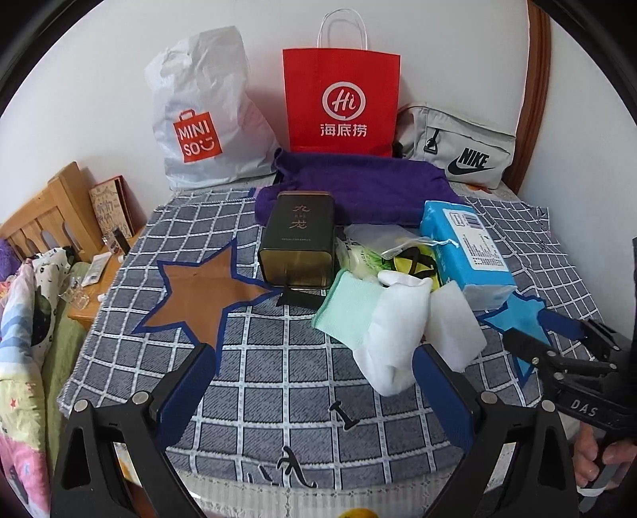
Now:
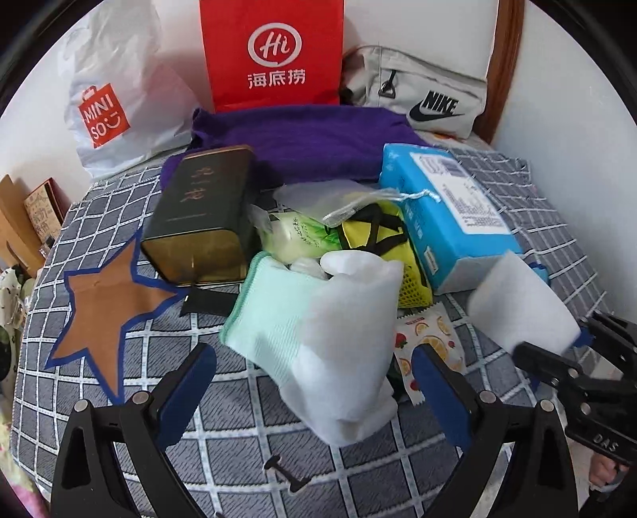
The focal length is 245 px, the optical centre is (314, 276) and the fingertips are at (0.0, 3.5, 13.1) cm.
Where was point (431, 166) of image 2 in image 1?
[457, 220]
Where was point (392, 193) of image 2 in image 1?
[427, 240]
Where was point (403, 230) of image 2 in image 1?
[433, 266]
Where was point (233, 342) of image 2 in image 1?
[322, 326]
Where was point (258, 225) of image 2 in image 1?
[340, 251]
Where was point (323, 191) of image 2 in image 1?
[379, 233]
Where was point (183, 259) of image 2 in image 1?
[279, 267]
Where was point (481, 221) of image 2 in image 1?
[486, 261]
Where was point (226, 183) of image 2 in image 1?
[321, 220]
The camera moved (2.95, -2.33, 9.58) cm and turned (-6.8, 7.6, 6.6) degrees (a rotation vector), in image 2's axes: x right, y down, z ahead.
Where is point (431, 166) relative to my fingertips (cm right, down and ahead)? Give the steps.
Match in image 1: (457, 220)
Lens distortion: too large to triangulate
Estimated depth ~ 20.4 cm
Right of the camera ~ 11.5 cm
Down from the camera ~ -10.9 cm
Offset = (right, down, depth) - fingertips = (11.5, -10.9, 20.4) - (0.0, 3.5, 13.1) = (11.5, -14.4, 7.3) cm
Between the fingers? no
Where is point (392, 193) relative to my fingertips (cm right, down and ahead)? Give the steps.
Match in image 1: (427, 240)
Lens distortion: small
Without the rotation = (427, 240) rotated by (6.8, -7.6, -6.6) degrees = (386, 201)
Parallax in y = 201 - 193 = 8 px, too small to triangulate
Estimated depth ~ 19.1 cm
Right of the camera ~ 6.6 cm
Down from the camera ~ -7.0 cm
Offset = (right, down, depth) - fingertips = (6.6, -7.0, 19.1) - (0.0, 3.5, 13.1) = (6.6, -10.5, 6.0) cm
Between the fingers? no
